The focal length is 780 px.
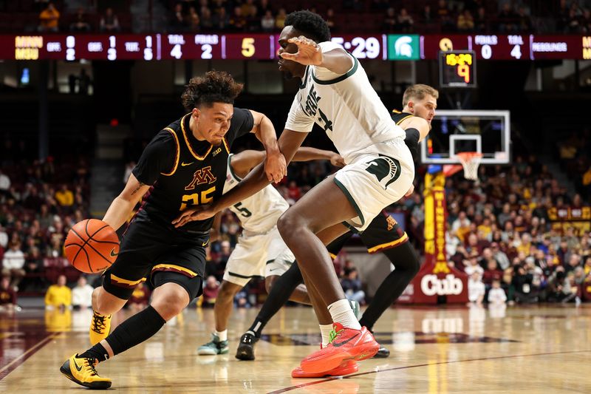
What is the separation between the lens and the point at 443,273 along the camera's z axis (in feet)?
46.6

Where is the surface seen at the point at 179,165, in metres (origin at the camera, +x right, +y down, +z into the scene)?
(-0.70, -0.19, 4.68)

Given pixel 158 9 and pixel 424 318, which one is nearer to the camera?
pixel 424 318

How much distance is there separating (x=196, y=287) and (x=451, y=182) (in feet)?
51.4

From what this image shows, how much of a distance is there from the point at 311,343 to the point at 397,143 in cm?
291

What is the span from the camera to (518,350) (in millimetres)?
5918

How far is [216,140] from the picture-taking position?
4.70m

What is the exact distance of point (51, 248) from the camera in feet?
50.9

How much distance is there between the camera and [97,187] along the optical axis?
817 inches

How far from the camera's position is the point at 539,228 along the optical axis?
17.2 metres

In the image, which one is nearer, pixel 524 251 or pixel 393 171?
pixel 393 171

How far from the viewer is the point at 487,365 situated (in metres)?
4.96

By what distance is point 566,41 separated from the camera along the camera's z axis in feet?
59.4

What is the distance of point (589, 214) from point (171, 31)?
10895 millimetres

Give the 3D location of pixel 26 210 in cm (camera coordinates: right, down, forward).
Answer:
(-613, 30, 1770)

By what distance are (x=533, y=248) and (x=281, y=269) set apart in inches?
429

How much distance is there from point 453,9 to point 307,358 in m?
17.6

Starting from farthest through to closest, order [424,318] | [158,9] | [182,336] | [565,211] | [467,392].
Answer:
[158,9] → [565,211] → [424,318] → [182,336] → [467,392]

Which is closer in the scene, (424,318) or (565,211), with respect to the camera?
(424,318)

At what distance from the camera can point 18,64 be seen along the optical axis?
24.0 meters

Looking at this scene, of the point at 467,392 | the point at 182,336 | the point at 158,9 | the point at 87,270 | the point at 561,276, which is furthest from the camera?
the point at 158,9

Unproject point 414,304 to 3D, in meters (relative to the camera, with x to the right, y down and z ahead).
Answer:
(2.13, 1.93, 13.95)

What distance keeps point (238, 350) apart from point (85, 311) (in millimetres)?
8343
